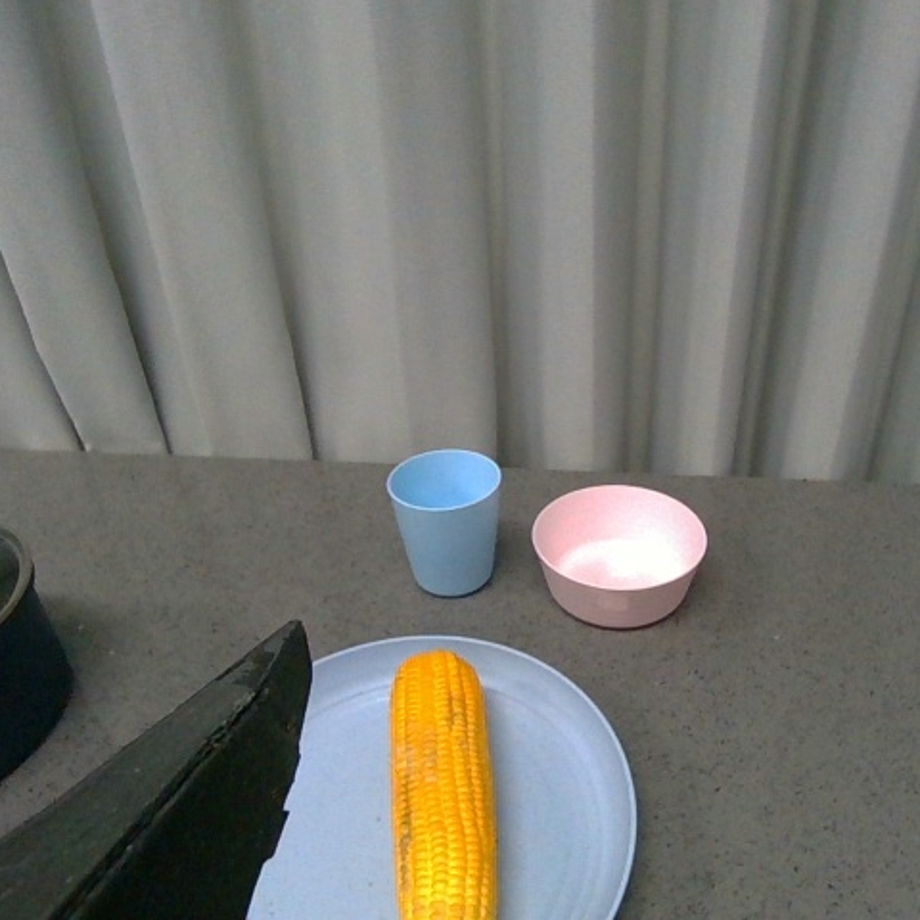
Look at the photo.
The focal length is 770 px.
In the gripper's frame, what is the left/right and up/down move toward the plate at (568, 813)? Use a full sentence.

Aligning the claw with the plate at (568, 813) in the gripper frame takes 0.003 m right and 0.267 m down.

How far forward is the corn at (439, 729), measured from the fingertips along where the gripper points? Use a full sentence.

Moving straight along its axis, the tool tip reaches the level of the corn at (439, 729) after 0.179 m.

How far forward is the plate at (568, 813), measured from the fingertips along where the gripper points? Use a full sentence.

Moving straight along its axis, the tool tip reaches the level of the plate at (568, 813) after 0.165 m.

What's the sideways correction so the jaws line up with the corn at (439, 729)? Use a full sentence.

Lining my fingers up with the corn at (439, 729) takes a sideways move of 0.059 m left.

